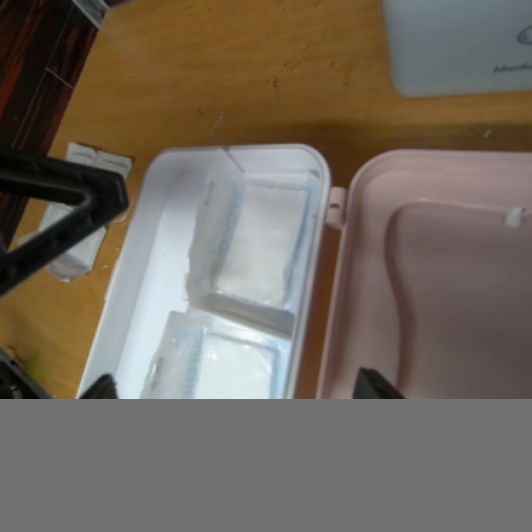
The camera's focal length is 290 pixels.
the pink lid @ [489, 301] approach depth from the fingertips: 5 centimetres.
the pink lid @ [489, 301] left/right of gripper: Right.
